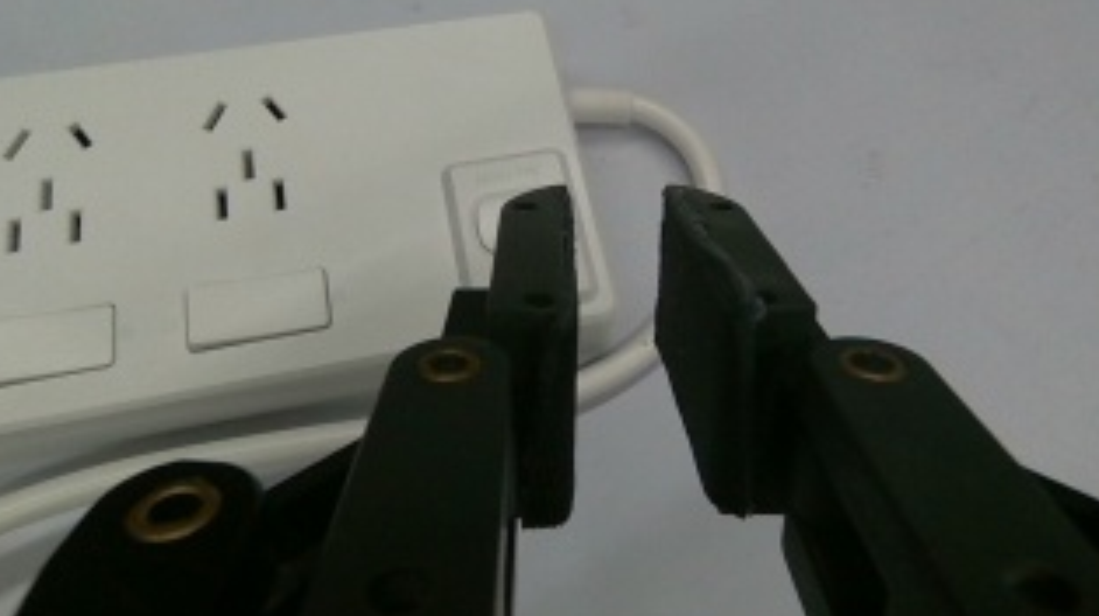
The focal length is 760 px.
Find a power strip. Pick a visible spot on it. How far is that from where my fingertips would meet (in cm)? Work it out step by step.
Where the fingertips would meet: pixel (631, 259), depth ≈ 11.2 cm
Power strip: pixel (148, 246), depth ≈ 16.5 cm
Ahead = object depth − fingertip depth = 16.5 − 11.2 = 5.3 cm
Right of the fingertips ≈ -10.1 cm
Down from the fingertips ≈ -0.2 cm
Total distance = √(ahead² + right² + down²) = √(5.3² + (-10.1)² + (-0.2)²) = 11.4 cm
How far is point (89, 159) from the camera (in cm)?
17.3
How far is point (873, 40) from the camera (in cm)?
23.3
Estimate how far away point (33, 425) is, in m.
0.150
